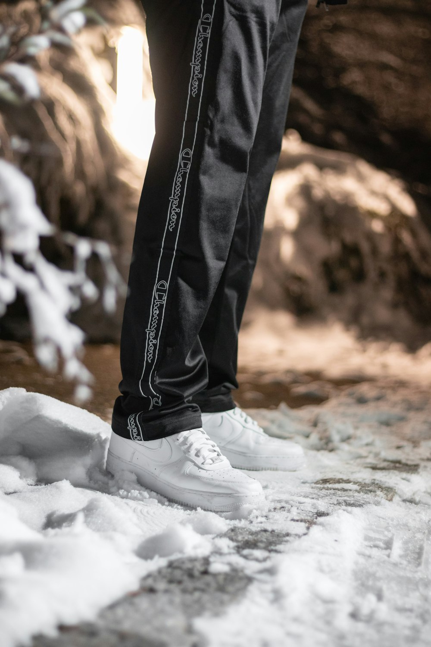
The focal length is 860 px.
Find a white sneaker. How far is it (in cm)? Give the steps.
Pixel: (185, 471)
Opposite edges: (110, 446), (262, 495)
Size in pixels = √((262 − 110)² + (495 − 446)²) = 160 px
Real size ≈ 27.7 cm
Depth = focal length × real size / size in pixels = 860 × 27.7 / 160 = 148.9 cm
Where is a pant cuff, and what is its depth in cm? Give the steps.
Pixel: (155, 425)
Opposite edges: (111, 424), (201, 420)
Size in pixels = √((201 − 111)² + (424 − 420)²) = 90 px
Real size ≈ 15.9 cm
Depth = focal length × real size / size in pixels = 860 × 15.9 / 90 = 151.9 cm
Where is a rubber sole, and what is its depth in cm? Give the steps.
Pixel: (176, 491)
Opposite edges: (106, 466), (257, 506)
Size in pixels = √((257 − 106)² + (506 − 466)²) = 156 px
Real size ≈ 27.0 cm
Depth = focal length × real size / size in pixels = 860 × 27.0 / 156 = 148.8 cm
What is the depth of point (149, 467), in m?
1.50
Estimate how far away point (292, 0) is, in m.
1.73
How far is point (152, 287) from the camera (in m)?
1.47
